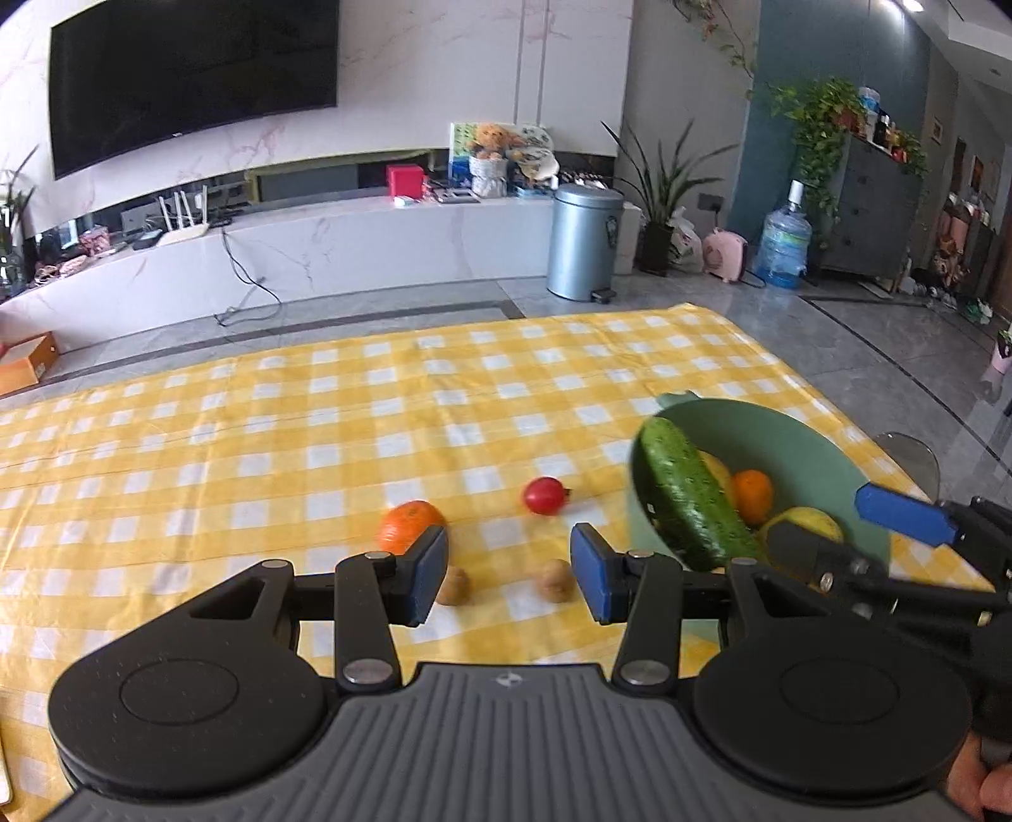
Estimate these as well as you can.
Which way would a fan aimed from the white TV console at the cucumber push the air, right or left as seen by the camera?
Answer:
right
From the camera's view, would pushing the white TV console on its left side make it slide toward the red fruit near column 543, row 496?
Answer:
yes
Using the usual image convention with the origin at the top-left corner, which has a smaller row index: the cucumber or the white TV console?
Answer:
the white TV console
